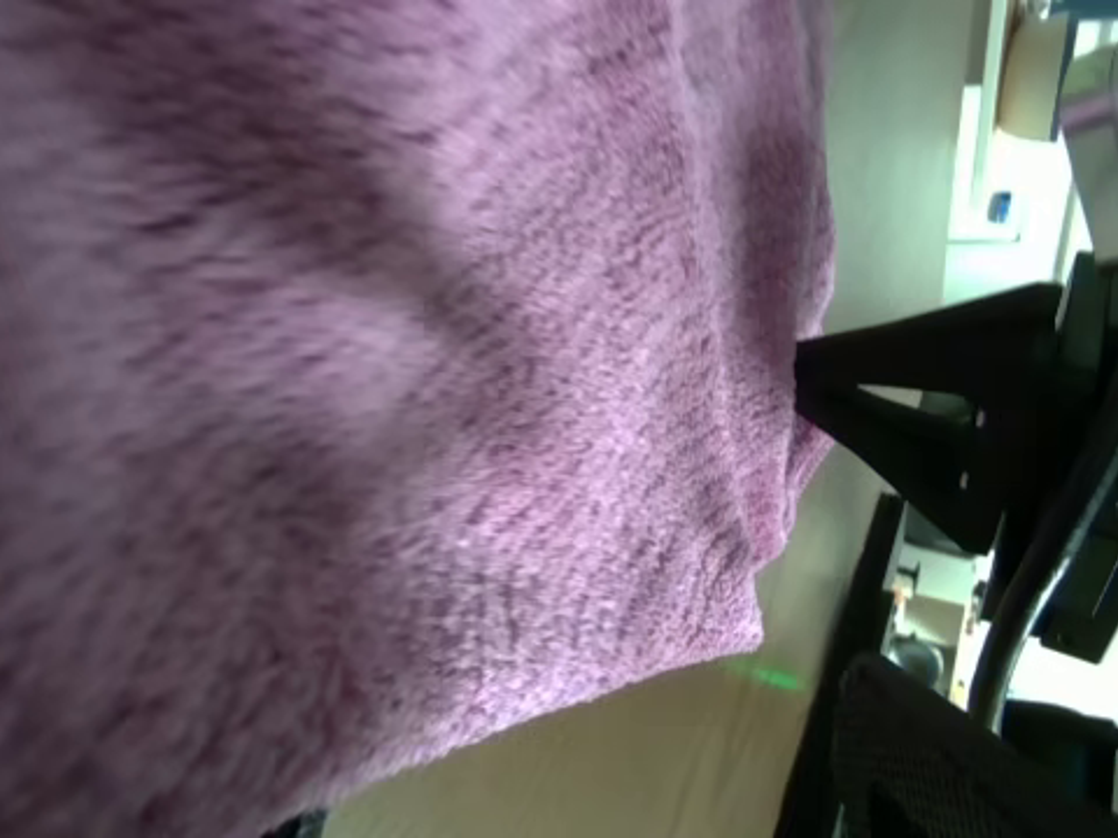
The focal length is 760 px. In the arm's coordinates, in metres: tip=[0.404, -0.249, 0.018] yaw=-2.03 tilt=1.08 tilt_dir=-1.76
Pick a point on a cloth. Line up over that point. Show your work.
Cloth: at (331, 280)
Going straight down, the gripper lands at: (387, 627)
Error right in the picture: about -0.010 m
Error up in the picture: about 0.050 m
Picture right, in the arm's axes = (cos(yaw), sin(yaw)) = (cos(-2.03), sin(-2.03)) = (-0.443, -0.896)
Picture up, in the arm's axes = (-sin(yaw), cos(yaw)) = (0.896, -0.443)
Move = error right * picture right + error up * picture up = -0.010 * (-0.443, -0.896) + 0.050 * (0.896, -0.443) = (0.049, -0.013) m
New position = tip + move = (0.404, -0.249) + (0.049, -0.013) = (0.453, -0.262) m
Distance to move = sqrt(0.049^2 + (-0.013)^2) = 0.051 m
Lined up before moving (within 0.02 m)? 0.051 >= 0.02, so no
